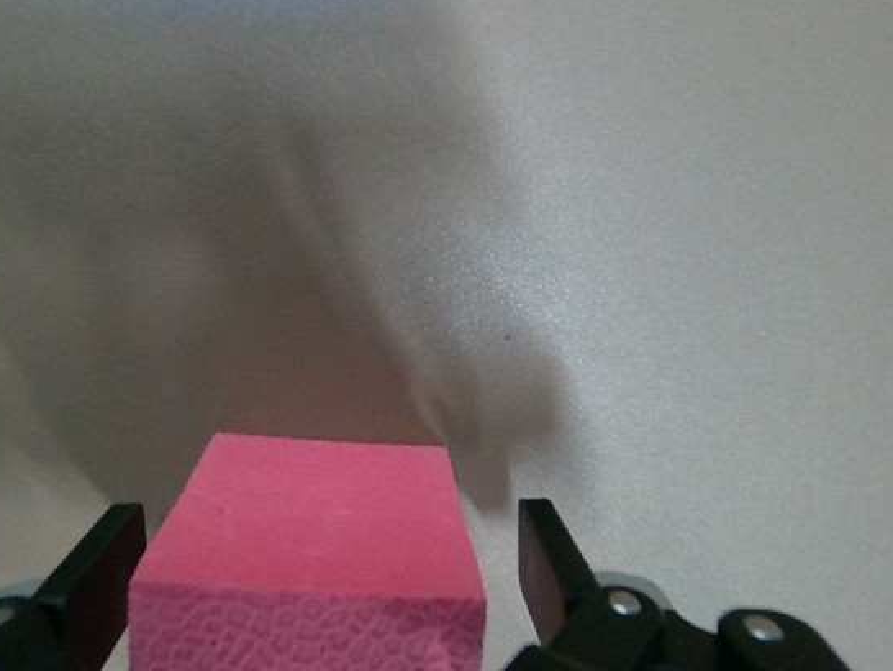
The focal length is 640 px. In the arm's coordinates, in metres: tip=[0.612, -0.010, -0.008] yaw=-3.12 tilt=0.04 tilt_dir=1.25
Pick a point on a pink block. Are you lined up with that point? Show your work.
Pink block: pixel (300, 555)
Going straight down, the gripper lands at: (334, 510)
Error right in the picture ≈ -0.002 m
Error up in the picture ≈ 0.019 m, ignoring height (the point only appears below the landing spot because of the viewpoint)
Picture right, in the arm's axes = (cos(yaw), sin(yaw)) = (cos(-3.12), sin(-3.12)) = (-1.000, -0.022)
Picture up, in the arm's axes = (-sin(yaw), cos(yaw)) = (0.022, -1.000)
Move = error right × picture right + error up × picture up = -0.002 × (-1.000, -0.022) + 0.019 × (0.022, -1.000) = (0.002, -0.019) m
New position = tip + move = (0.612, -0.010) + (0.002, -0.019) = (0.614, -0.029) m
Length of the move = √(0.002² + (-0.019)²) = 0.019 m
Lined up (within 0.02 m)? 0.019 < 0.02, so yes
